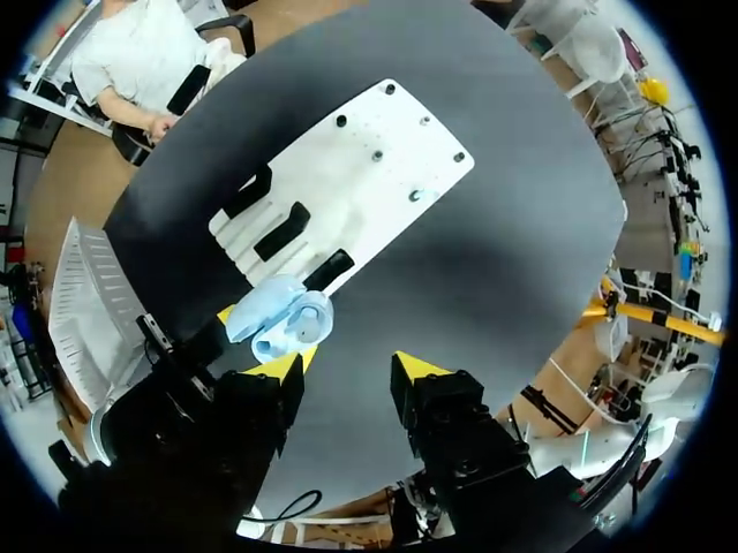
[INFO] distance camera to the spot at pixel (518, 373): 0.293 metres.
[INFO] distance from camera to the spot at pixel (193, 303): 0.263 metres.
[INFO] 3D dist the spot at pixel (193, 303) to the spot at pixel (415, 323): 0.280 metres.
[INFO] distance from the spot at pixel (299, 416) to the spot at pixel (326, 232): 0.243 metres.
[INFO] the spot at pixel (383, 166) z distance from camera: 0.254 metres.
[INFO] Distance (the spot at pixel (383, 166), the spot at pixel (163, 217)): 0.298 metres.
